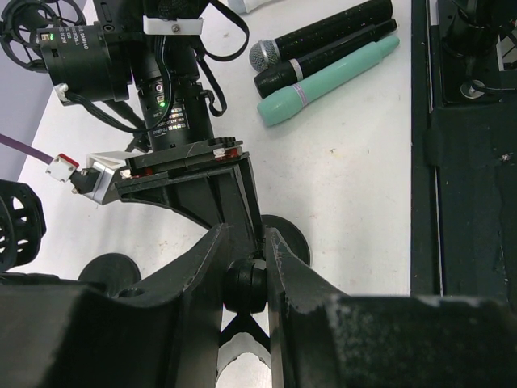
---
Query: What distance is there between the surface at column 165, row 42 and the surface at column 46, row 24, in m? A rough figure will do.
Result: approximately 0.25m
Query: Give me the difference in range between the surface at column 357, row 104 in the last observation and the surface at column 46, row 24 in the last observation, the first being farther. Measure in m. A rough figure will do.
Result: approximately 0.11m
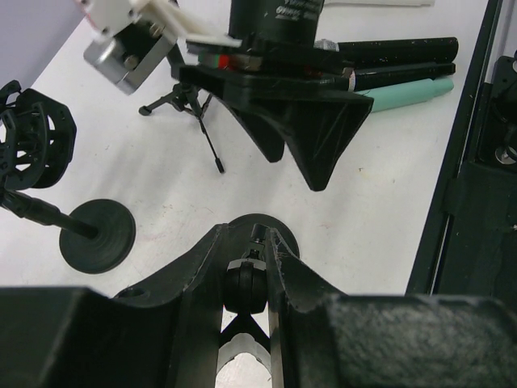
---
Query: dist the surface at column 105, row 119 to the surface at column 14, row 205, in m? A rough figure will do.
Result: approximately 0.27m
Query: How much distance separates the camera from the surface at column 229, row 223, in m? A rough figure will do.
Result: approximately 0.45m
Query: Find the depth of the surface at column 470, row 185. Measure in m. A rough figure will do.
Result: approximately 0.45m
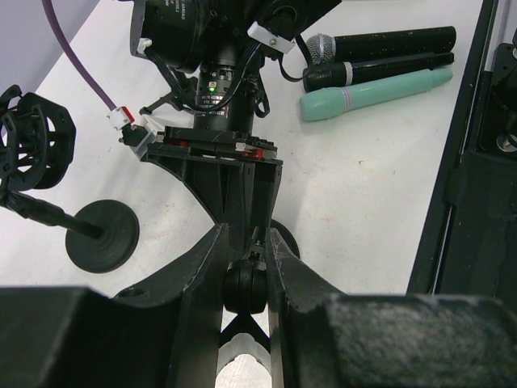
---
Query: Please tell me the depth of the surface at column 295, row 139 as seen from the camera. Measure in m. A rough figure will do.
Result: approximately 0.49m
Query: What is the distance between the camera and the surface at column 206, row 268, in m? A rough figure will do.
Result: approximately 0.09m
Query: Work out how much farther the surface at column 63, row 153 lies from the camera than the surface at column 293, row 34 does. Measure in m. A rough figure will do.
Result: approximately 0.05m
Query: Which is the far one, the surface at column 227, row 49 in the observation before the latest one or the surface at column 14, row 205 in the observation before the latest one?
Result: the surface at column 14, row 205 in the observation before the latest one
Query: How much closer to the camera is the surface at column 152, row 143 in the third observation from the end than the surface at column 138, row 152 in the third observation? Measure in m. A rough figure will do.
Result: 0.06m
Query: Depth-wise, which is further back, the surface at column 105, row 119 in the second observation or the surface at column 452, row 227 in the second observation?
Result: the surface at column 105, row 119 in the second observation
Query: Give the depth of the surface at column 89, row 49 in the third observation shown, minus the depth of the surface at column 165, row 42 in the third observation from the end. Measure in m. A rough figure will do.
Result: 0.38m
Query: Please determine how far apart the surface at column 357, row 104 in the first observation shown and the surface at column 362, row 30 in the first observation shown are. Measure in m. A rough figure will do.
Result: approximately 0.12m
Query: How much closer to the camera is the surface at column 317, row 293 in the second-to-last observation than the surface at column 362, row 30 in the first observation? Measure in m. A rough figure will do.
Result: 0.41m
